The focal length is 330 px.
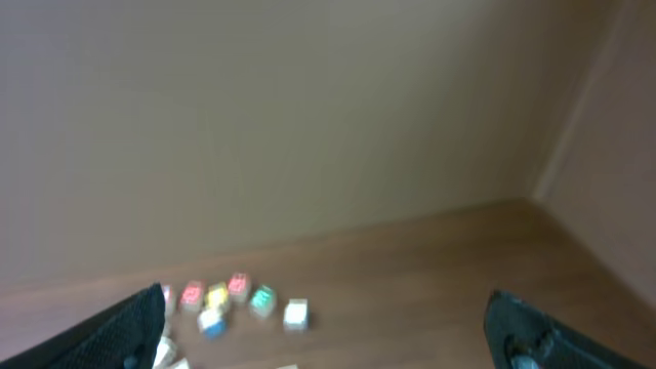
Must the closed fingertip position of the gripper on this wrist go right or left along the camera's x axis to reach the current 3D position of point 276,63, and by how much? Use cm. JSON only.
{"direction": "left", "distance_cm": 7.2}

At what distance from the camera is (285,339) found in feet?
1.791

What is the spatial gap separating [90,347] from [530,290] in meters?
0.699

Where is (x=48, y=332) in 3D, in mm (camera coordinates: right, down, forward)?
(-480, 260, 573)

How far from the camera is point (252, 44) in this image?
1.553 feet

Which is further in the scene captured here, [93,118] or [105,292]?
[105,292]

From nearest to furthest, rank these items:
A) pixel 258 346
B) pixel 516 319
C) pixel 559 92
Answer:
pixel 516 319, pixel 258 346, pixel 559 92

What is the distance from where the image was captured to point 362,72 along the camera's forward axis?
0.530 m

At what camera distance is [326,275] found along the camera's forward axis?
644 millimetres

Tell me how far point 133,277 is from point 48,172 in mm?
252

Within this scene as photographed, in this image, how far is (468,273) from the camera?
635 mm

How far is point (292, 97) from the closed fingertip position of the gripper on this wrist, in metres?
0.474

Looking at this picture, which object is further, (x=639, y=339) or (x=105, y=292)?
(x=105, y=292)

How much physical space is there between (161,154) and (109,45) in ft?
0.572

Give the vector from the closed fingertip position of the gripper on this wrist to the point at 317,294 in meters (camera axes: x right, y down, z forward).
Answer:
(-0.014, 0.170, 0.517)

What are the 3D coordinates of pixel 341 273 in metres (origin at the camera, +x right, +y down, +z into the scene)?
(0.033, 0.175, 0.647)

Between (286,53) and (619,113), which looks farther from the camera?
(619,113)

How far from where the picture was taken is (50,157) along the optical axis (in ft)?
1.680

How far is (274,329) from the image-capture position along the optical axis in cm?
56.0

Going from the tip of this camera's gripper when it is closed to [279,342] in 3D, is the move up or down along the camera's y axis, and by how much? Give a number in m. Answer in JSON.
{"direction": "down", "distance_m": 0.226}

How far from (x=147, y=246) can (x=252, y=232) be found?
0.672 feet

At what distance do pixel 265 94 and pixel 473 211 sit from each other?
544mm

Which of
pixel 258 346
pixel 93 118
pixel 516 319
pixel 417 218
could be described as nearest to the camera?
pixel 516 319

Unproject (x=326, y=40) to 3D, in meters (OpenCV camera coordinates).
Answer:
(0.002, -0.211, 0.490)

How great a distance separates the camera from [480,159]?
2.279ft

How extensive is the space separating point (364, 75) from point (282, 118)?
5.91 inches

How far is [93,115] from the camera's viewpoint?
48.9 centimetres
